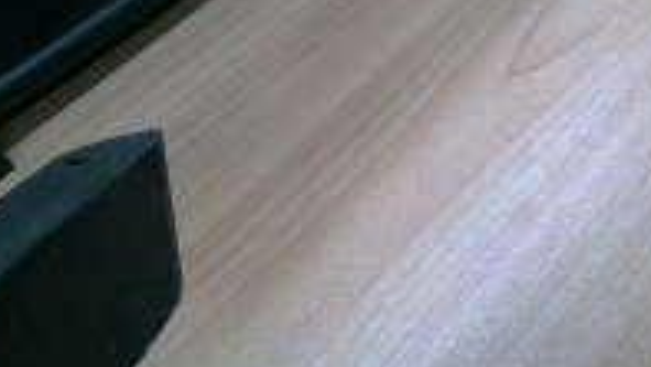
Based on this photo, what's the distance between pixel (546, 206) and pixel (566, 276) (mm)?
~15 mm
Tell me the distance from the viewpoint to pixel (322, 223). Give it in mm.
~146 mm
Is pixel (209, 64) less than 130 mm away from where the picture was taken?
no
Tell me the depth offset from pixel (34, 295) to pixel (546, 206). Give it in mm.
~59 mm
